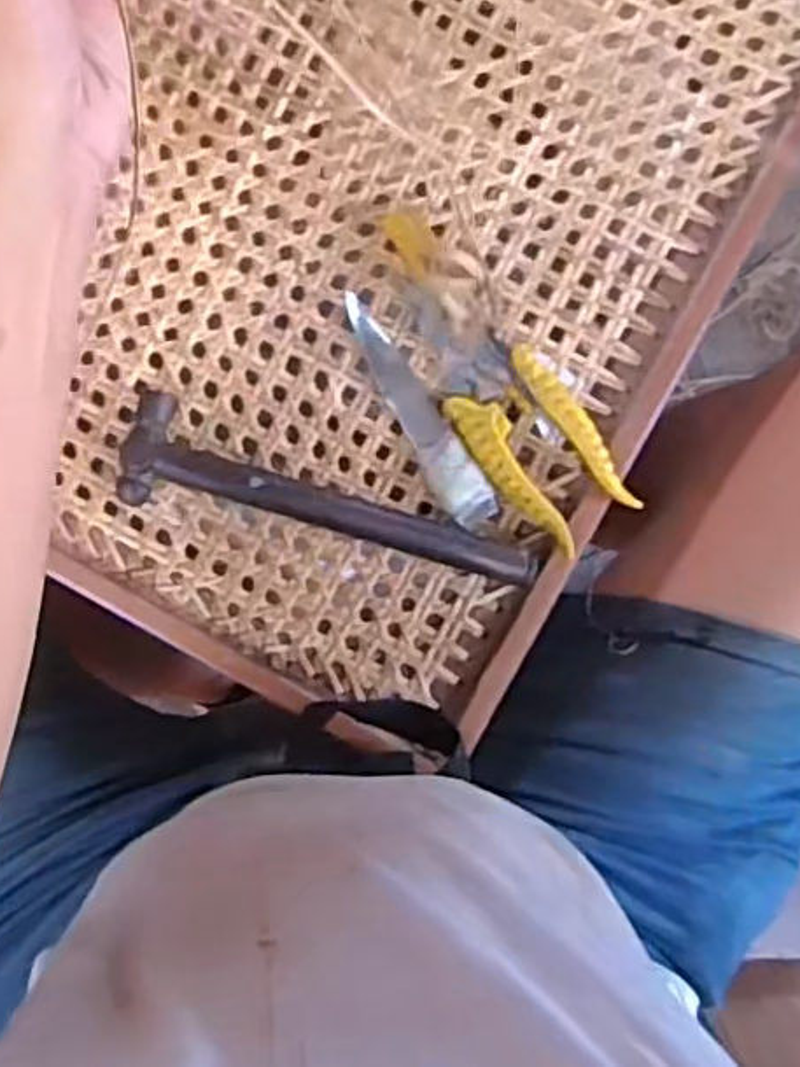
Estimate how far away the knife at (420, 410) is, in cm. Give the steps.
Opposite edges: (342, 297), (488, 525)
Physical span across the line of sight ≈ 13.9 cm
Span in the image = √((488 - 342)² + (525 - 297)²) = 271 px
Focal length ≈ 1000 px
Distance from the camera = focal length · physical span / span in the image = 1000 · 13.9 / 271 = 51.3 cm
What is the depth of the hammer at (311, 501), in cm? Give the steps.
Opposite edges: (117, 466), (537, 554)
Physical span across the line of sight ≈ 21.9 cm
Span in the image = √((537 - 117)² + (554 - 466)²) = 429 px
Distance from the camera = focal length · physical span / span in the image = 1000 · 21.9 / 429 = 51.0 cm
